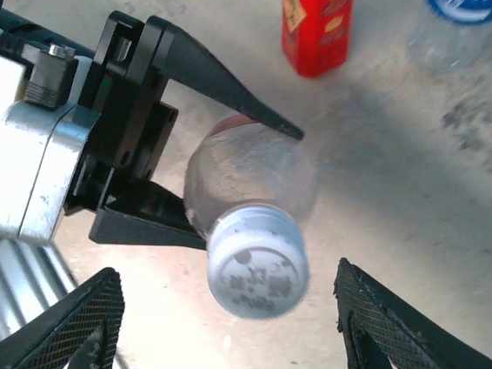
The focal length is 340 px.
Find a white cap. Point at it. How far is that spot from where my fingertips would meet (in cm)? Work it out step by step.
Where the fingertips would meet: at (228, 283), depth ≈ 9.6 cm
White cap: at (259, 274), depth ≈ 9.7 cm
Ahead = object depth - fingertip depth = 9.7 - 9.6 = 0.1 cm
Right of the fingertips ≈ 0.9 cm
Down from the fingertips ≈ -0.2 cm
Distance = √(ahead² + right² + down²) = √(0.1² + 0.9² + (-0.2)²) = 0.9 cm
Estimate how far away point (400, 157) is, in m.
0.32
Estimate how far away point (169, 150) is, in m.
0.38
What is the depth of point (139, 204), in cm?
18.3
